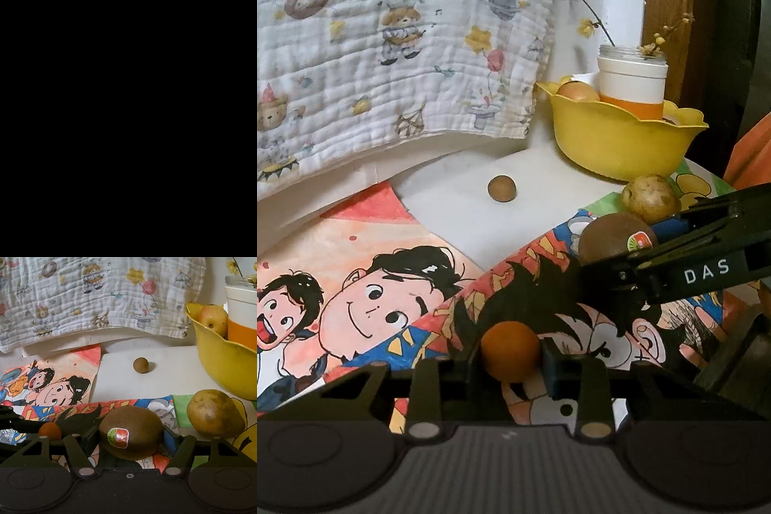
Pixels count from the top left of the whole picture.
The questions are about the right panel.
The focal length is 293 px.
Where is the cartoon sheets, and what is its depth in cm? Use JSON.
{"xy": [357, 293], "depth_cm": 20.4}
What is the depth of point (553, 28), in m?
0.261
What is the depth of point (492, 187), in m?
0.283
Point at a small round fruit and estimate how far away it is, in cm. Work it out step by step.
Position in the image: (509, 350)
Edges: (507, 321), (514, 383)
Size in the image = sqrt((514 - 507)^2 + (383 - 321)^2) = 62 px
Physical size ≈ 3.3 cm
Distance from the camera = focal length * physical size / size in the image = 293 * 3.3 / 62 = 15.6 cm
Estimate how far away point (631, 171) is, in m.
0.297
